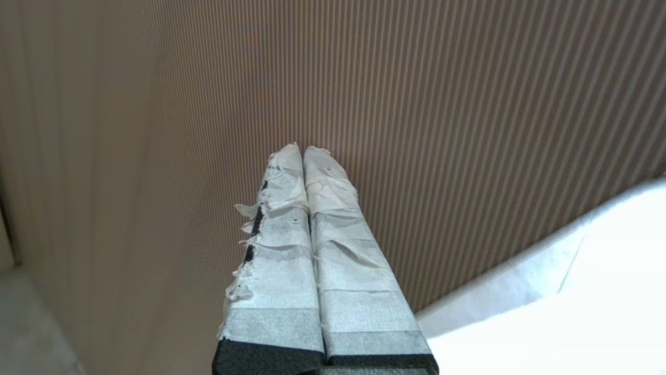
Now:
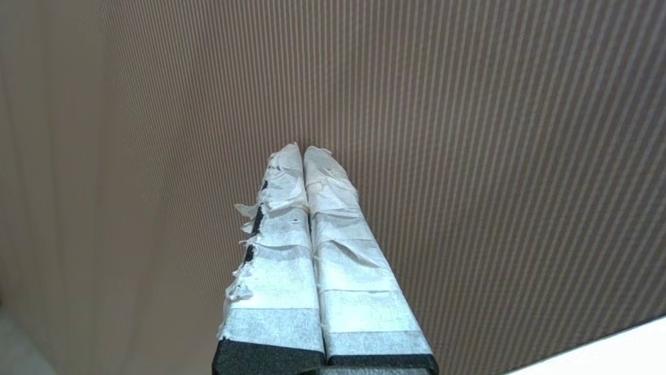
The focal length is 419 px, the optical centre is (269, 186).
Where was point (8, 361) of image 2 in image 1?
[25, 318]
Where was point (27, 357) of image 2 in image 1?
[43, 316]
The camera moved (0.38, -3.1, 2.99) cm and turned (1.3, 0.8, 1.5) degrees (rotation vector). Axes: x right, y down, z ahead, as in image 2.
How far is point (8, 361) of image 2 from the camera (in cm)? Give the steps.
Same point in image 1: (25, 318)
Lens distortion: small
Without the rotation = (25, 318) rotated by (-1.3, -0.8, -1.5) degrees = (19, 336)
Disparity in y = 336 − 361 = -25 px
Pixels from centre = 336 − 186 = 150 px
Depth = (focal length × move down − pixels from centre × move ahead) / disparity = (419 × (-3.1) − 150 × 2.99) / (-25) = (-1298.9 − 448.5) / (-25) = -1747.4 / (-25) = 69.9 cm
